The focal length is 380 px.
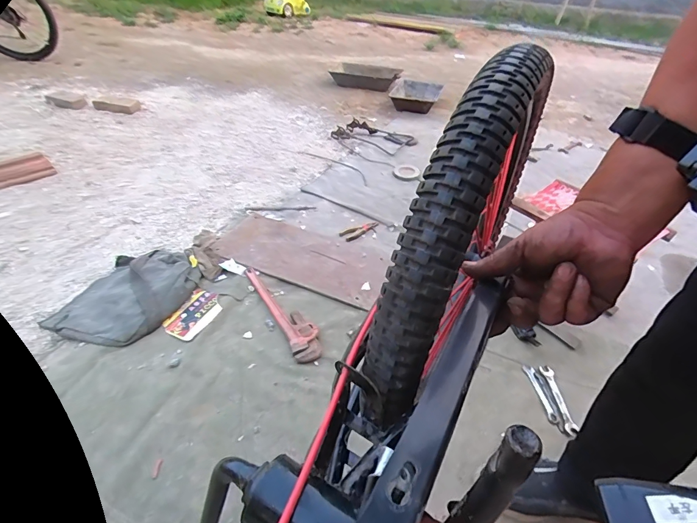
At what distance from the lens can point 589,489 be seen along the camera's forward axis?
60.7 centimetres

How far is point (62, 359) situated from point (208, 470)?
475 mm

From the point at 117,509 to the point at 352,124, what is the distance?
77.56 inches

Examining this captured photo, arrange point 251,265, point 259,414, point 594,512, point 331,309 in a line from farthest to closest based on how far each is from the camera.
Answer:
point 251,265
point 331,309
point 259,414
point 594,512

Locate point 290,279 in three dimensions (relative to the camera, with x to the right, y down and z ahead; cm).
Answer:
(-17.6, 5.4, 113.7)

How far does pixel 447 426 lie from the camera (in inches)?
8.47

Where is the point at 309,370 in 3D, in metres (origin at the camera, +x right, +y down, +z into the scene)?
(-0.093, 0.264, 0.909)

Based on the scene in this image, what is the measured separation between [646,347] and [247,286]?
92.5 cm

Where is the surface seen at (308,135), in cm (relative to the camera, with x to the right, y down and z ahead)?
(-22.2, -70.2, 209.3)

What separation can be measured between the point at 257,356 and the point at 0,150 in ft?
6.008

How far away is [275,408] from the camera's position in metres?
0.829

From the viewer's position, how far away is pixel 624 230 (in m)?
0.309

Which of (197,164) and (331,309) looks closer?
(331,309)

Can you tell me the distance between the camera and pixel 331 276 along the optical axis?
115.1 cm

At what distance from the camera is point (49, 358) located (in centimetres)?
90.1

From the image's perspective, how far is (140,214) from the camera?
56.98 inches

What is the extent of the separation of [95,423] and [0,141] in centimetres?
183.4

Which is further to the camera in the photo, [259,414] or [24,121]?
[24,121]

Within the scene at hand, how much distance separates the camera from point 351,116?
7.529 ft

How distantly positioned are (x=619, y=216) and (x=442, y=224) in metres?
0.160

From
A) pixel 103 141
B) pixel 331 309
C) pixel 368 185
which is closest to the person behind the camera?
pixel 331 309

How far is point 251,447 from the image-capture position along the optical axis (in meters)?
0.771

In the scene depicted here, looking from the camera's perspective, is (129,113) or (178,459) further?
(129,113)
